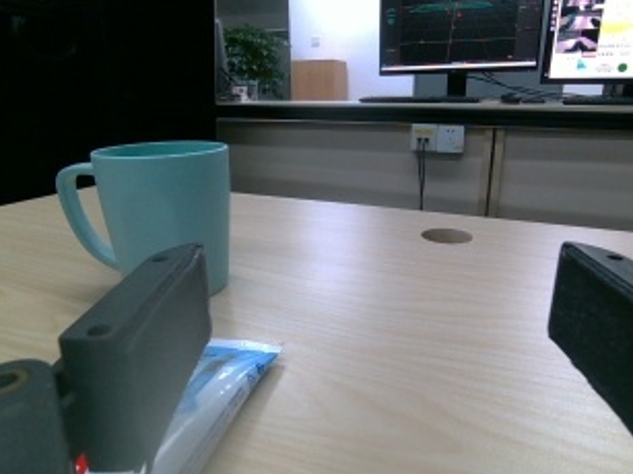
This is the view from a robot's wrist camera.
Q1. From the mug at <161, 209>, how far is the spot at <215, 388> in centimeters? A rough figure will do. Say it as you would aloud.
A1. Thirteen centimetres

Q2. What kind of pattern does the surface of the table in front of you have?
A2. A light wood grain

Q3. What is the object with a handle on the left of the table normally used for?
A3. It is used for holding drinks such as coffee or tea.

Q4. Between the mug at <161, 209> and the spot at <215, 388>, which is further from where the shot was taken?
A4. The mug

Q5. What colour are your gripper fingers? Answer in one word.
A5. Black

